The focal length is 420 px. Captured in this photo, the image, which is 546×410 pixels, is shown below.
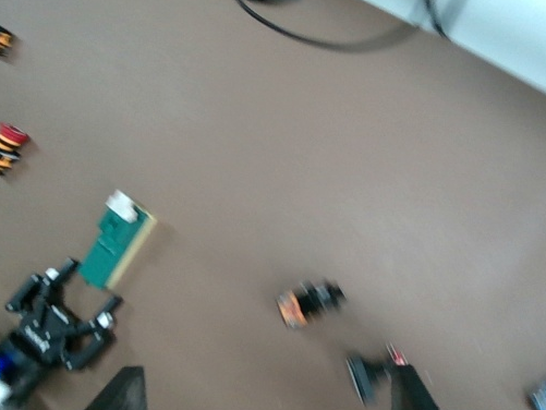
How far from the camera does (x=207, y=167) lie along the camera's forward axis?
589 mm

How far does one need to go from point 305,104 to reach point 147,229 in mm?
277

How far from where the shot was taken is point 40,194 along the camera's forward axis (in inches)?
25.93

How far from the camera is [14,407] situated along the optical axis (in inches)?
23.22

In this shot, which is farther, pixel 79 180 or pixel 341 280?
pixel 79 180

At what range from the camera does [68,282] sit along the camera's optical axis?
0.621 m

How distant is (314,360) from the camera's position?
50.5 cm

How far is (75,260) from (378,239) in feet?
1.409

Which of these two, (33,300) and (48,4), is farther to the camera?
(48,4)

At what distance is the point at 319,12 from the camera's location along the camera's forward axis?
583 millimetres

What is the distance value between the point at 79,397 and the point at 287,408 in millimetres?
301

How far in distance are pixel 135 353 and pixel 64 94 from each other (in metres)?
0.412

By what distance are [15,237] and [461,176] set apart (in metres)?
0.645

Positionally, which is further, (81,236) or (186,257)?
(81,236)

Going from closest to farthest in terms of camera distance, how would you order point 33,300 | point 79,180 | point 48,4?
point 33,300, point 79,180, point 48,4

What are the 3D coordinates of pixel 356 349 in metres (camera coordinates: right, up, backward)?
(0.101, -0.174, -0.493)

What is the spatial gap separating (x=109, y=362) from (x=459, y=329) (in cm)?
46.1

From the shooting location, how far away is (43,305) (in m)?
0.583

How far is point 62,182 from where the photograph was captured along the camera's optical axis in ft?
2.136

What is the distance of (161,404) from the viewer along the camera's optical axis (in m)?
0.550

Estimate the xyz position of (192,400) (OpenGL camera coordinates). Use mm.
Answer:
(-104, -254, -539)

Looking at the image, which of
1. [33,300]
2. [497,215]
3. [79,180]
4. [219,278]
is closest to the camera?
[497,215]

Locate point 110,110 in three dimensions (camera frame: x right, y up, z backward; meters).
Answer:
(-0.242, 0.140, -0.649)
